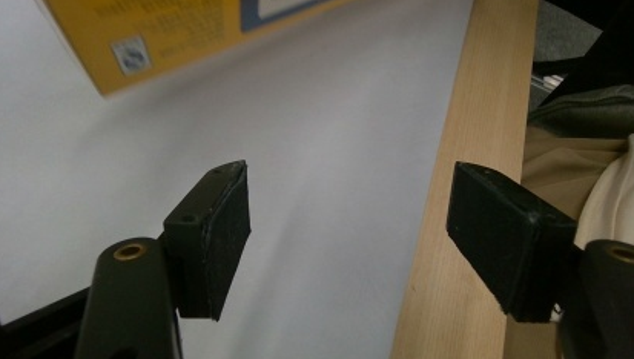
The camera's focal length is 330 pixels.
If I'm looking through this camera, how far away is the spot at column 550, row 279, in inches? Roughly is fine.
3
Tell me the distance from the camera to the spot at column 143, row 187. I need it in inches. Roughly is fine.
7
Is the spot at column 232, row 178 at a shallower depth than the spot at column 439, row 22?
Yes
